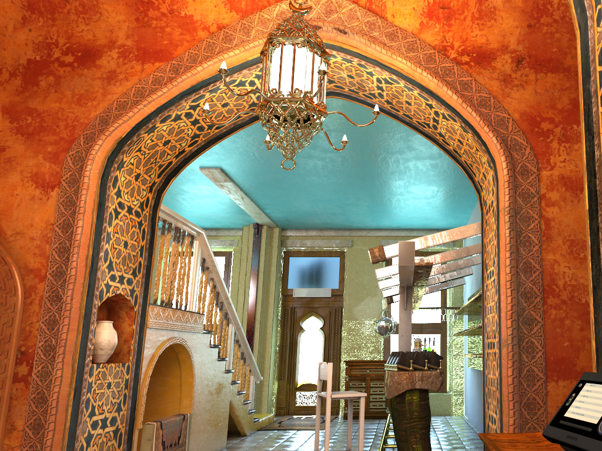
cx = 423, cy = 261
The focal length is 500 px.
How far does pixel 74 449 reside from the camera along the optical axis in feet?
13.7

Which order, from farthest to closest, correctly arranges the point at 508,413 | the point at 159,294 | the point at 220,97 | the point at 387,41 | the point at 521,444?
the point at 159,294
the point at 220,97
the point at 387,41
the point at 508,413
the point at 521,444

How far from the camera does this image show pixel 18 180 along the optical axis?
4386 millimetres

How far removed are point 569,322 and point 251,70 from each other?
3.86 meters

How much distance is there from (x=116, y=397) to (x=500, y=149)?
4265 mm

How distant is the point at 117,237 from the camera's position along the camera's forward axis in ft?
15.6

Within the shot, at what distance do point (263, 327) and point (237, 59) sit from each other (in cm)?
793

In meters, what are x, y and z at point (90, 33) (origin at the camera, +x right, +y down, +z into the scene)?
(-3.09, -2.10, 4.63)

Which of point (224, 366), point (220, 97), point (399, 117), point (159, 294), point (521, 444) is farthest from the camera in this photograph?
point (159, 294)

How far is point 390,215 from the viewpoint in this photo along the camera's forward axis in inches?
436

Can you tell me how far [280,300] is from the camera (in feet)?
39.9

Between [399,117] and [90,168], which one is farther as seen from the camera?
[399,117]

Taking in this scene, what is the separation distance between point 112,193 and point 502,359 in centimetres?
390

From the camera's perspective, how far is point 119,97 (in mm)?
4540

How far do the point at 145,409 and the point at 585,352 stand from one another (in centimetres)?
552

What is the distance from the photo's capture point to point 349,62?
5.01 meters

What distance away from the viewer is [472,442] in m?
8.12

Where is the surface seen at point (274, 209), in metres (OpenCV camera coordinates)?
(-3.13, -1.10, 10.58)

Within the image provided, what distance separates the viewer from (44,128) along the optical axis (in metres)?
4.48

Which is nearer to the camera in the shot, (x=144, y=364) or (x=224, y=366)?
(x=144, y=364)

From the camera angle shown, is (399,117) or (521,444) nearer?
(521,444)

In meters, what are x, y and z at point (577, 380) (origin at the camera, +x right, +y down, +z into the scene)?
(1.33, 1.00, 4.23)

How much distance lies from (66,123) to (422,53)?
10.7ft
